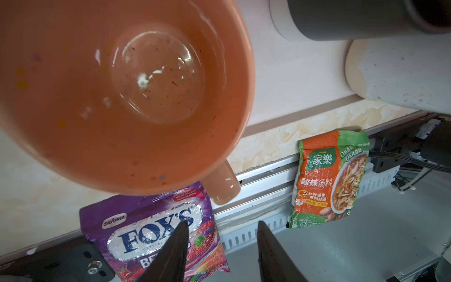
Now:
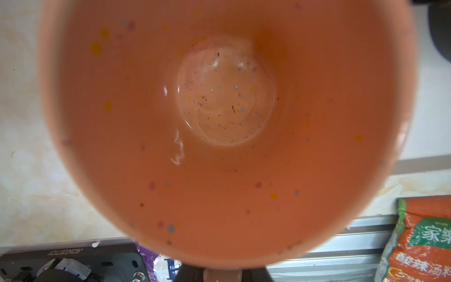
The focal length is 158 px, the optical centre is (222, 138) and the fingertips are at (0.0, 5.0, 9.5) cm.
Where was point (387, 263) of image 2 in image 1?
[297, 188]
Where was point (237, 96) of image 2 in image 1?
[170, 71]
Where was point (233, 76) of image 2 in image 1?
[156, 58]
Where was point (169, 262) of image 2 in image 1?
[124, 238]
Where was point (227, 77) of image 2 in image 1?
[152, 61]
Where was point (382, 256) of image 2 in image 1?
[294, 184]
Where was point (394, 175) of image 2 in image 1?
[290, 123]
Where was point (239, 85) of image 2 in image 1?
[165, 61]
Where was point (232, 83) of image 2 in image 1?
[159, 63]
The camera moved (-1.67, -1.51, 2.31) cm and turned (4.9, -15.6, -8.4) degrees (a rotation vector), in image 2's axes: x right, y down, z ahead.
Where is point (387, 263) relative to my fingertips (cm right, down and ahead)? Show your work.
In image 1: (297, 188)
Lens distortion: small
With the camera's turn undone = (297, 188) rotated by (-4.9, 15.6, 8.4) degrees = (352, 231)
Shift in x = 352 - 387 = -35 px
Pixels from centre = 352 - 222 = 130 px
Depth = (focal length × move right - pixels from centre × move ahead) / shift = (158 × (-1.67) - 130 × 2.31) / (-35) = (-263.86 - 300.3) / (-35) = -564.16 / (-35) = 16.1 cm
Right of the camera ≈ 16.9 cm
Down from the camera ≈ 12.0 cm
From the fingertips = (right, down, depth) - fingertips = (16.9, 12.0, 16.1) - (0.0, 5.0, 9.5) = (16.9, 7.0, 6.6) cm
Between the fingers? no
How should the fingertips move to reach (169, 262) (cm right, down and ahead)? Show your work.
In image 1: (124, 238)
Lens distortion: small
With the camera's turn undone = (124, 238) rotated by (-4.9, 15.6, 8.4) degrees = (160, 232)
Shift in y = 232 - 262 = -30 px
Pixels from centre = 232 - 138 = 94 px
Depth = (focal length × move down - pixels from centre × move ahead) / shift = (158 × (-1.51) - 94 × 2.31) / (-30) = (-238.58 - 217.14) / (-30) = -455.72 / (-30) = 15.2 cm
Right of the camera ≈ -5.1 cm
Down from the camera ≈ 11.3 cm
From the fingertips = (right, down, depth) - fingertips = (-5.1, 11.3, 15.2) - (0.0, 5.0, 9.5) = (-5.1, 6.3, 5.7) cm
Between the fingers? no
